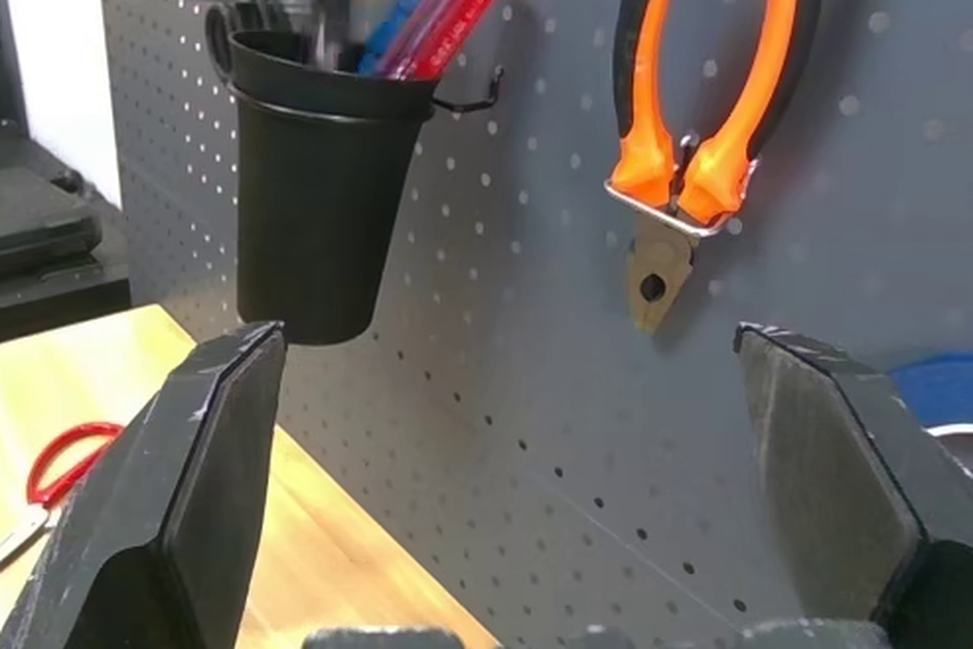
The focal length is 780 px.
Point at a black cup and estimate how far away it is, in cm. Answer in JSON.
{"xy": [326, 137], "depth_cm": 29.1}
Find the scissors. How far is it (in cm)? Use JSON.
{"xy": [46, 498], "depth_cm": 49.6}
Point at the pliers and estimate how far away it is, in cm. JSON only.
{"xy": [685, 198], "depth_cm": 26.0}
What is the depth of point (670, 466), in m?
0.32
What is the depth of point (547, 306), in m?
0.35
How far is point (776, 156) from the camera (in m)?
0.26
